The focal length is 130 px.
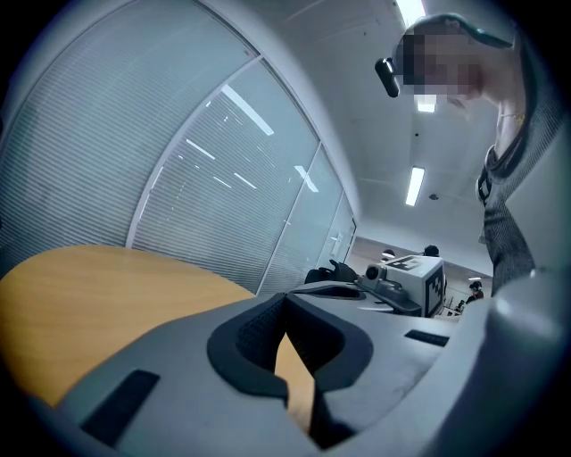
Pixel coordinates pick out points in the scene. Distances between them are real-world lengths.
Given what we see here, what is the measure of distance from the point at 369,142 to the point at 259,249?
9.398 ft

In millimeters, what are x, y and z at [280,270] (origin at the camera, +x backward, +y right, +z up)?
(-1444, -44, -447)

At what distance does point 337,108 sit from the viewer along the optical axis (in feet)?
5.35

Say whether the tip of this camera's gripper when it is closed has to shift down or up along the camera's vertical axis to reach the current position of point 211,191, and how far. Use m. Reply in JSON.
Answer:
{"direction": "up", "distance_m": 0.293}

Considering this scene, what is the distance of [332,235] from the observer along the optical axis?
2.31 metres

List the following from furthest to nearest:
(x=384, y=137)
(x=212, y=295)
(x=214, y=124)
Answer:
1. (x=384, y=137)
2. (x=214, y=124)
3. (x=212, y=295)

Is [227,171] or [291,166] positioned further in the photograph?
[291,166]

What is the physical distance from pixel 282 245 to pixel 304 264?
62.0 centimetres

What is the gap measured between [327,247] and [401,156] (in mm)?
2396

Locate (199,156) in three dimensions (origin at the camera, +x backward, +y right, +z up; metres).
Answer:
(-0.663, -0.501, 0.429)

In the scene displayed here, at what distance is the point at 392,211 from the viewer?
10.762 feet

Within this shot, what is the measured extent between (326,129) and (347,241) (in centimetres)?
251.9

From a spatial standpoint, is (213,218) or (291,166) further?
(291,166)

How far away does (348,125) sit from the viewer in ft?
6.37

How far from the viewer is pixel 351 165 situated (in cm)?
229.7

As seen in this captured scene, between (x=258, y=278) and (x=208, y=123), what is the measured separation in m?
1.29

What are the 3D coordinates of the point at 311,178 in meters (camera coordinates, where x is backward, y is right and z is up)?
(-1.490, 0.315, 0.595)

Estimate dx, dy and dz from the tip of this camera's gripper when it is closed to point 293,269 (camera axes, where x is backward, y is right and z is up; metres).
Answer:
(-1.530, 0.109, -0.443)

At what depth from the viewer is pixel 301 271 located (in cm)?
178.8

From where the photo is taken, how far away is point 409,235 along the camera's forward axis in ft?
9.54

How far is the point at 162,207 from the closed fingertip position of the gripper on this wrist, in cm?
84.5

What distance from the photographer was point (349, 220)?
2.92 meters

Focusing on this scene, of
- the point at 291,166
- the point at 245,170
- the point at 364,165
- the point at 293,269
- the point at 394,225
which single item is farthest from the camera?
the point at 394,225

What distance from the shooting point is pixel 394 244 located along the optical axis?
3.07m

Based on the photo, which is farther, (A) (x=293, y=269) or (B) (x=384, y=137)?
(B) (x=384, y=137)

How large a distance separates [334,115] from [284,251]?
2053mm

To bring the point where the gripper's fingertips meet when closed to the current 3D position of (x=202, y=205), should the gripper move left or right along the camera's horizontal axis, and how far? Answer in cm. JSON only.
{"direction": "left", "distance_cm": 51.7}
